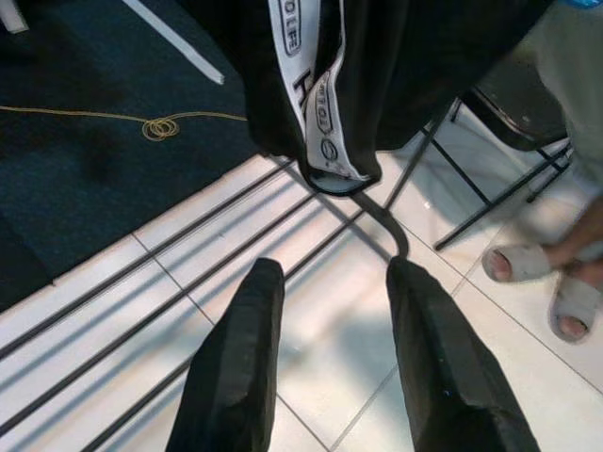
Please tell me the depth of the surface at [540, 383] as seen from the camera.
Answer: 82.7 cm
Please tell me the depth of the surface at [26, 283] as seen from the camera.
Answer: 72.8 cm
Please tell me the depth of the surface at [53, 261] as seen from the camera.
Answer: 75.9 cm
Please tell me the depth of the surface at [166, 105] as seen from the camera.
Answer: 103.0 cm
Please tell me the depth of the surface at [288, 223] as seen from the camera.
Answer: 93.1 cm
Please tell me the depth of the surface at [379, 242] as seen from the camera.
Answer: 94.8 cm
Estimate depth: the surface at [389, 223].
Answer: 84.1 cm
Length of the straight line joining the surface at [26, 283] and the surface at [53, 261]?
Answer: 5.9 cm
